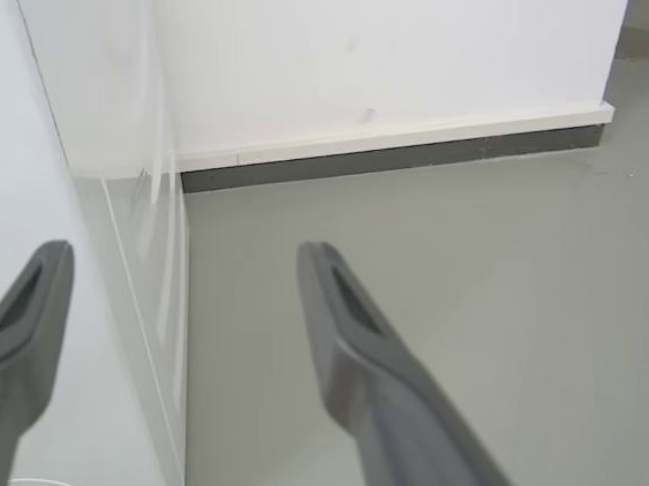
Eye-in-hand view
Prompt: How far do you reckon the point at column 115, row 373 is from the dark strip at column 399, row 156, in m?
Response: Estimated: 0.732 meters.

Prompt: What's the camera depth reading for the dark strip at column 399, row 156, in m?
Response: I'd say 1.003 meters.

Prompt: How far is the point at column 103, row 331 from where the picture was taken, in m?
Response: 0.331 meters.

Prompt: Okay, the point at column 178, row 278 versus the point at column 333, row 91: which one's closer to the camera?
Response: The closer one is the point at column 178, row 278.

Prompt: I want to know how far the point at column 190, row 220 is from the camera. In m, please.
Response: Roughly 0.938 meters.

Prompt: As seen in the photo, which lies farther from the camera: the point at column 118, row 40 or the point at column 115, row 373?
Response: The point at column 118, row 40 is the farther one.

Prompt: What distance is the point at column 54, row 290 from the camera at, in m?
Response: 0.090 meters, roughly.

Prompt: What's the as-the-crow-flies distance from the point at column 54, row 290 to the point at column 103, row 331, in m?
Response: The distance is about 0.261 meters.

